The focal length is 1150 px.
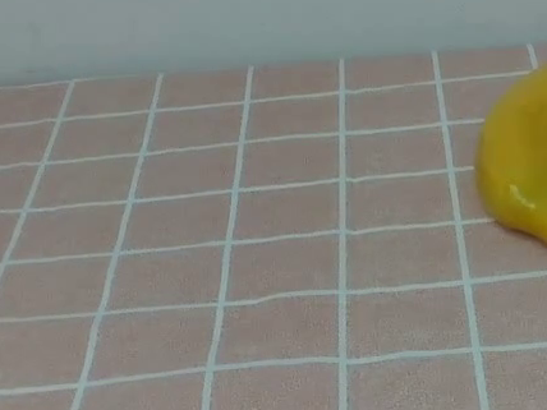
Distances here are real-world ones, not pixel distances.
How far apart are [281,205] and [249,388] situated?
0.354ft

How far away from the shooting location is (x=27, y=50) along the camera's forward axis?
588mm

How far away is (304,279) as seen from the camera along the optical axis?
0.429 metres

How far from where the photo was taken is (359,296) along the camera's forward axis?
0.415 m

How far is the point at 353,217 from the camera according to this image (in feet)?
1.498

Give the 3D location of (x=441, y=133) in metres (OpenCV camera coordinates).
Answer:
(0.073, -0.031, 0.499)

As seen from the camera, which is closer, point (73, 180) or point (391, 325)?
point (391, 325)

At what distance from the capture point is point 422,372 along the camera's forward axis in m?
0.378

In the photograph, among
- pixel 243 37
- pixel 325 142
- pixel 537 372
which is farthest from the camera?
pixel 243 37

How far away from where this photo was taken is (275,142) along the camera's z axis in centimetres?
51.2

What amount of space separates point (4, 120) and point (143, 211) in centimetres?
11.7

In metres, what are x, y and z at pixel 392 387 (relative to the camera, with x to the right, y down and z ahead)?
(0.039, 0.060, 0.374)

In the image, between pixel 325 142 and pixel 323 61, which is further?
pixel 323 61

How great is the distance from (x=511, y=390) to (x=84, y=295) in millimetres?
168

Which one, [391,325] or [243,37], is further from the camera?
[243,37]

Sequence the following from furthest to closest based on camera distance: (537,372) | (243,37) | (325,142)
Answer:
(243,37)
(325,142)
(537,372)

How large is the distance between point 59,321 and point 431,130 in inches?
7.14

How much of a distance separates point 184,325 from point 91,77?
0.711 feet

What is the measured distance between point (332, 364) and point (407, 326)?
1.21 inches

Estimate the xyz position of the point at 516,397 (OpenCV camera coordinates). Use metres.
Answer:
(0.077, 0.061, 0.363)

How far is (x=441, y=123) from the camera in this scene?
0.507 m

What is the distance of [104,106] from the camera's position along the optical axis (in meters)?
0.560

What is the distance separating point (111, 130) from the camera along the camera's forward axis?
540 millimetres
